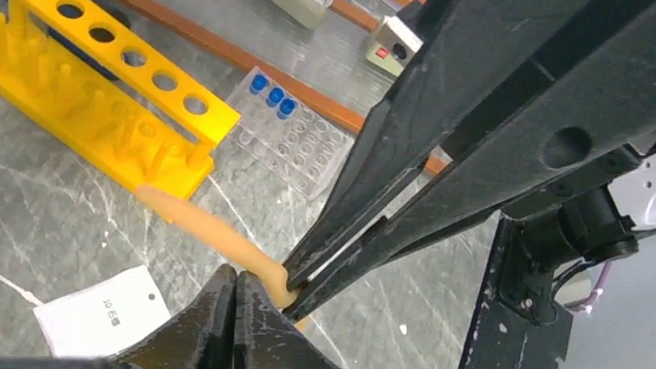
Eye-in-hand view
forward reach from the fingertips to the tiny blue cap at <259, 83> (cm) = 30.7
